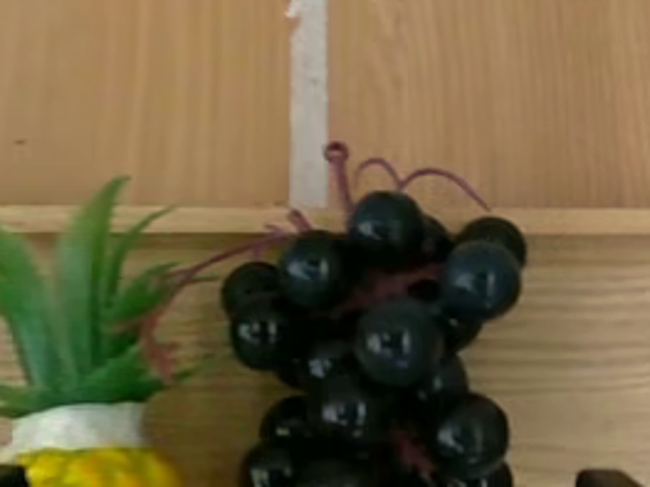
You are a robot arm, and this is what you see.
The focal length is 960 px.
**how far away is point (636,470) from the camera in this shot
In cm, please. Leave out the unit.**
27.1

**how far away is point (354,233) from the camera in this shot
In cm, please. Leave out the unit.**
24.9

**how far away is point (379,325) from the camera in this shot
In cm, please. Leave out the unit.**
22.7

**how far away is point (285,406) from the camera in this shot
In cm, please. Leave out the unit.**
26.1

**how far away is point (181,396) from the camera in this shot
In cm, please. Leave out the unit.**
28.5

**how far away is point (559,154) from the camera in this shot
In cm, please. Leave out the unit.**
31.0

